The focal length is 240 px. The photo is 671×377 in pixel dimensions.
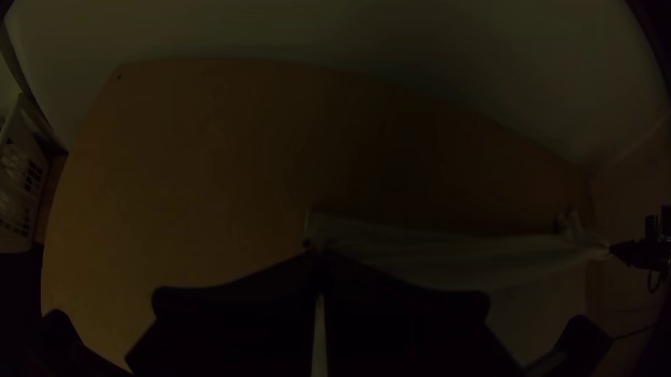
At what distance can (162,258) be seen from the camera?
0.156 metres

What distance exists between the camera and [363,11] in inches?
8.48

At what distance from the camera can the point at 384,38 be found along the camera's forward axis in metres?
0.250

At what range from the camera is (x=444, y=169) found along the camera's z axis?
0.805ft

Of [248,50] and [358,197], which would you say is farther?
[248,50]

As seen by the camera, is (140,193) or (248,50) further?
(248,50)

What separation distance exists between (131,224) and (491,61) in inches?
18.92

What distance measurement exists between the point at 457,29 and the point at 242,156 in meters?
0.300

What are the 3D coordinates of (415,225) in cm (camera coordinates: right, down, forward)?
(8.8, 3.2, 21.1)

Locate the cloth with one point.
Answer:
[419,254]

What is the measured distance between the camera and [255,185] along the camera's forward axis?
196 mm

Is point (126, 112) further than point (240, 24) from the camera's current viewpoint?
No

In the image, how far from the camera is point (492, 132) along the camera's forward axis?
11.93 inches

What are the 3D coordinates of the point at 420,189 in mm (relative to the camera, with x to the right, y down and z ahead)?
(100, -2, 228)

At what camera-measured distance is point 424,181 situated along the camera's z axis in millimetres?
233

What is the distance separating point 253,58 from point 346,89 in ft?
0.396

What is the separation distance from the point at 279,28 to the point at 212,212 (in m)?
0.222

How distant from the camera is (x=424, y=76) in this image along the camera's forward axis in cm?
30.2
